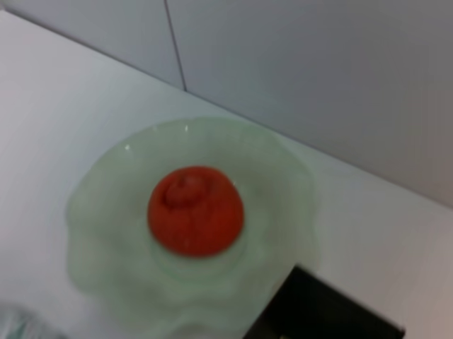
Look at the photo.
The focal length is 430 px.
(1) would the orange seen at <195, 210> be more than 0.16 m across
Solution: no
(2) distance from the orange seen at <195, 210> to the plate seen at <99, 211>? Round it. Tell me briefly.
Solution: 0.09 m
